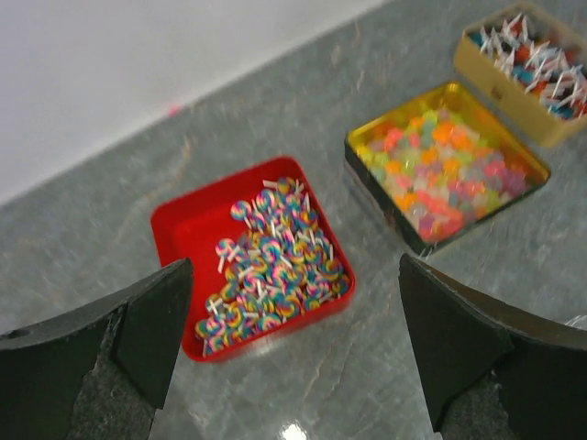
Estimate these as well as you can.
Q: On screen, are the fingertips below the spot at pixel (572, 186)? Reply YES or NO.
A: YES.
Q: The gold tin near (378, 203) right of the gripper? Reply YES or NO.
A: YES
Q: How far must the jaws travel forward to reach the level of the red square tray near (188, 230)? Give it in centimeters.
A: 20.3 cm along the approach axis.
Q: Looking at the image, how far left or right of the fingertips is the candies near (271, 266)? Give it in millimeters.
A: Estimate: 30 mm to the left.
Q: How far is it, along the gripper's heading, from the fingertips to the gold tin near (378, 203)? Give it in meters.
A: 0.210 m or so.
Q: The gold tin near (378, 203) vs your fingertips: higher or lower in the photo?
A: In the photo, the gold tin near (378, 203) appears higher than the fingertips.
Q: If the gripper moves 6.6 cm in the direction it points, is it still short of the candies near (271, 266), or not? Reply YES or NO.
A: YES
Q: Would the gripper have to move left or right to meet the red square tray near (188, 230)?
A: Left for the red square tray near (188, 230).
